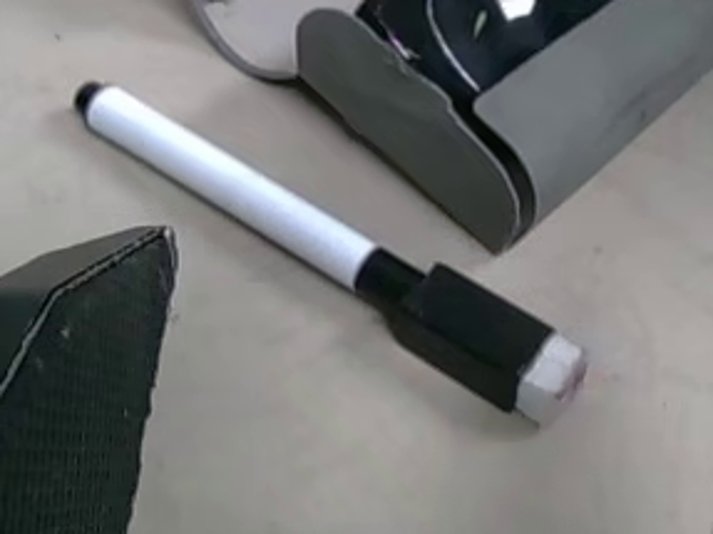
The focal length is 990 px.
Taking depth into account, what's the distance between point <396, 145> and point <269, 525>?
1) 4 cm
2) 8 cm
2) 8 cm
Point <269, 525>: more than 7 cm from the lens or not?
1) No
2) Yes
2) Yes
Depth estimate for point <617, 378>, please.
1) 35 cm
2) 73 cm
3) 8 cm
4) 16 cm
4) 16 cm
point <21, 488> or point <396, 145> nearer to camera
1) point <396, 145>
2) point <21, 488>
2) point <21, 488>
What is the distance between the camera and point <599, 522>?
1) 5 cm
2) 8 cm
3) 27 cm
4) 15 cm
4) 15 cm
need distance point <599, 522> to point <711, 458>
Use centimetres. A rough figure will do.
2 cm
Distance of point <711, 458> from the lens?
1) 4 cm
2) 31 cm
3) 8 cm
4) 15 cm
4) 15 cm
